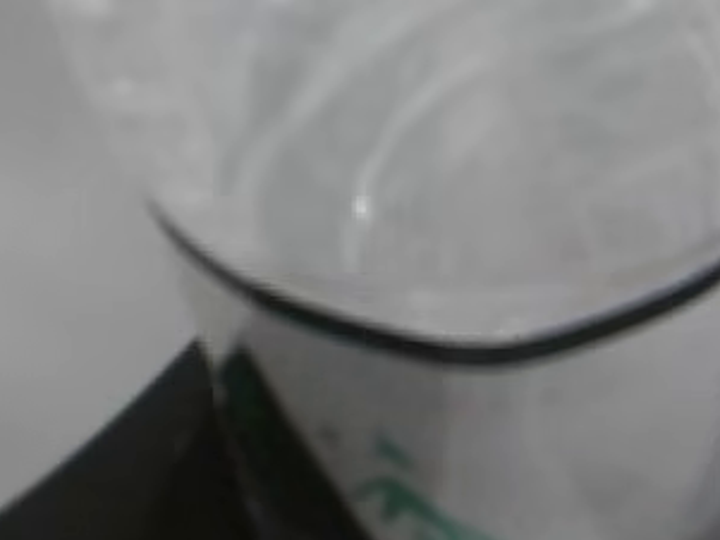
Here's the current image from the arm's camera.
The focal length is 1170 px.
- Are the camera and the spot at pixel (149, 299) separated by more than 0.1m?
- yes
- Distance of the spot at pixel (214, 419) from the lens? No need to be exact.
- ~0.10m
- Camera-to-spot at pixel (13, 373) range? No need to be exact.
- ~0.21m
